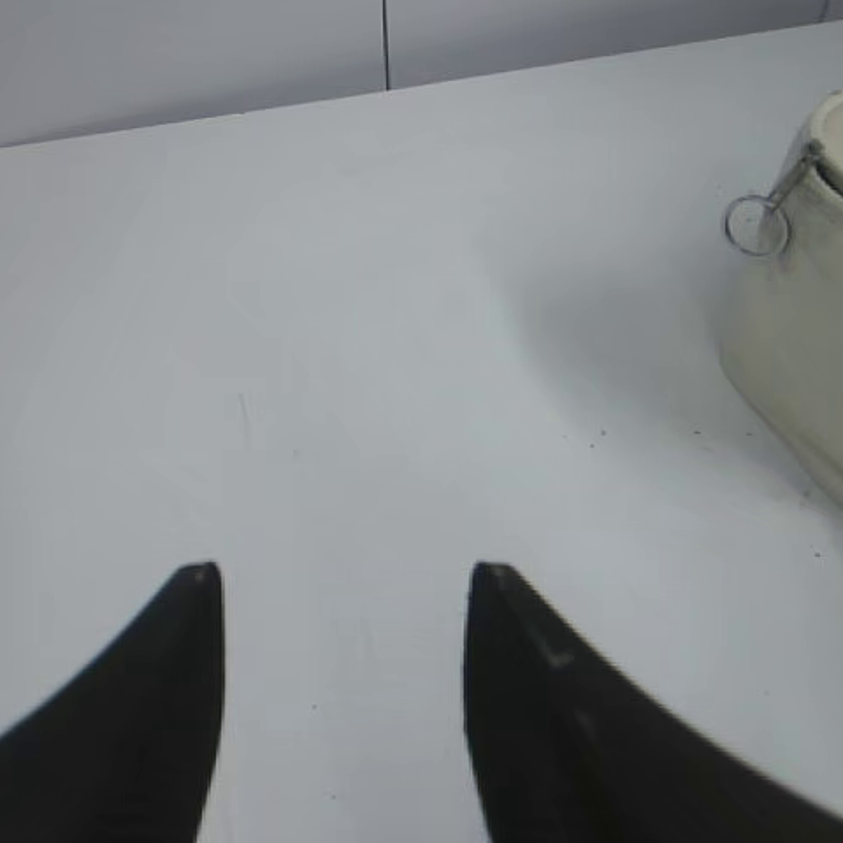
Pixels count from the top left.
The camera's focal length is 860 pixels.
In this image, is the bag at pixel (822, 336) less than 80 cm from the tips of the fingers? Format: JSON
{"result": true}
